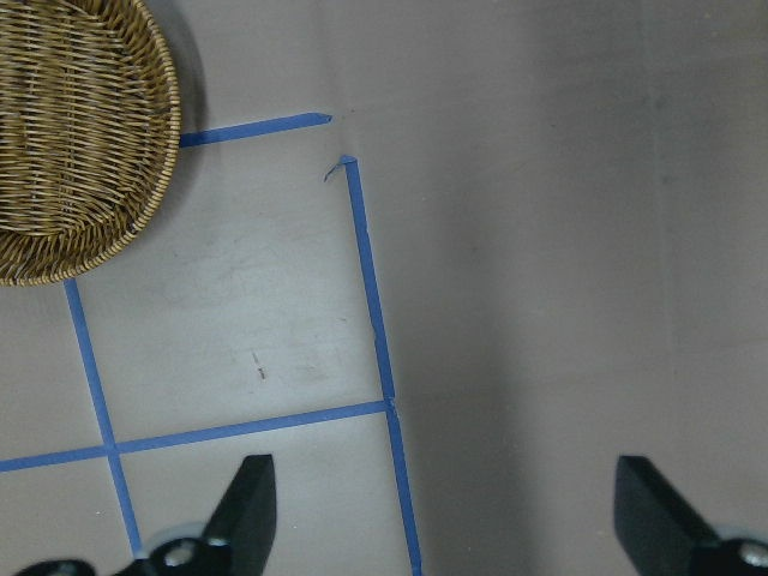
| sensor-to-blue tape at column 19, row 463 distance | 47.5 cm |
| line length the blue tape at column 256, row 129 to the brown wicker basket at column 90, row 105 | 12.4 cm |
